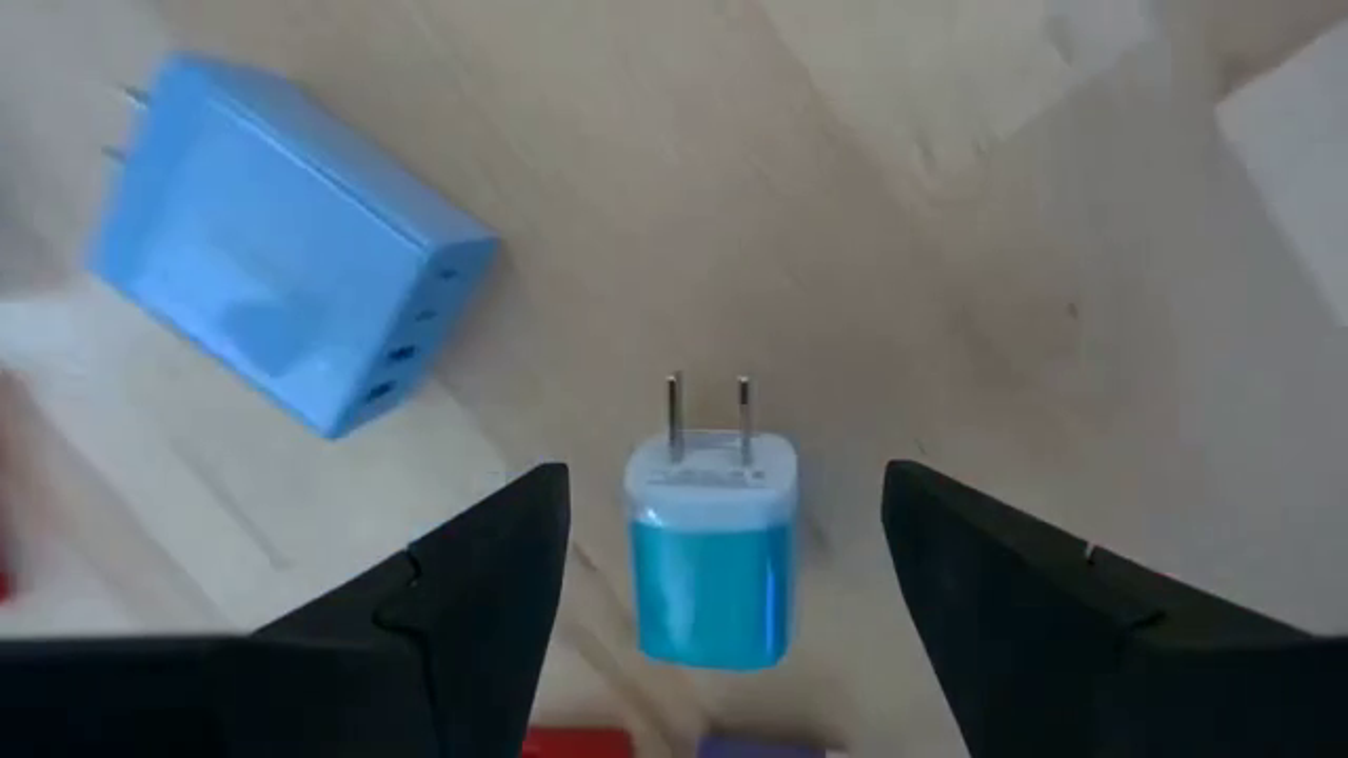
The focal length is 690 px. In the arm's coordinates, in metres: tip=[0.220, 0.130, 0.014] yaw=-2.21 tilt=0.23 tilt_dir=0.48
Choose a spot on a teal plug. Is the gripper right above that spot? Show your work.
Teal plug: pixel (712, 552)
Going straight down, the gripper lands at: (738, 488)
Error right in the picture ≈ -0.004 m
Error up in the picture ≈ -0.010 m
Picture right, in the arm's axes = (cos(yaw), sin(yaw)) = (cos(-2.21), sin(-2.21)) = (-0.597, -0.803)
Picture up, in the arm's axes = (-sin(yaw), cos(yaw)) = (0.803, -0.597)
Move = error right × picture right + error up × picture up = -0.004 × (-0.597, -0.803) + (-0.010) × (0.803, -0.597) = (-0.006, 0.009) m
Goal = tip + move = (0.220, 0.130) + (-0.006, 0.009) = (0.214, 0.139) m
Distance to move = √((-0.006)² + 0.009²) = 0.011 m
Lined up (within 0.02 m)? 0.011 < 0.02, so yes
